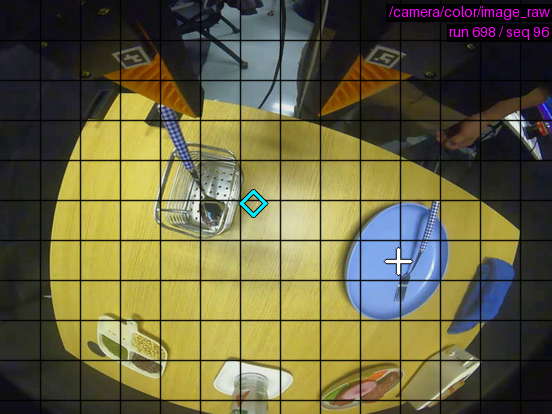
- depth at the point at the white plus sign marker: 31.1cm.
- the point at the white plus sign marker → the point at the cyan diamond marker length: 25.1cm.
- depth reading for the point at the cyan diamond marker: 30.8cm.
